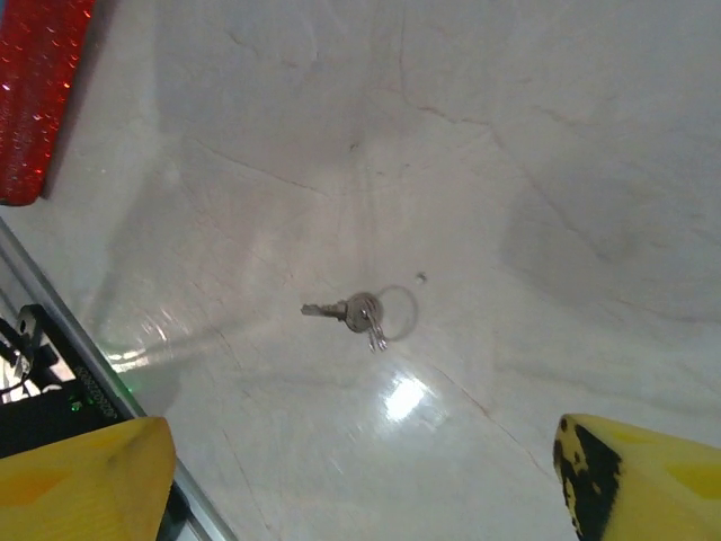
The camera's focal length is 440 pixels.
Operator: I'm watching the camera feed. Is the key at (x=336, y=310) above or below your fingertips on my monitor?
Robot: above
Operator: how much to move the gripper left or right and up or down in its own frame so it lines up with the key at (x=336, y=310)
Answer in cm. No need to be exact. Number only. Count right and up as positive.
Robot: -1, -3
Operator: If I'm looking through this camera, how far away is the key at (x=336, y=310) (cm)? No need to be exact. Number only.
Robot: 19
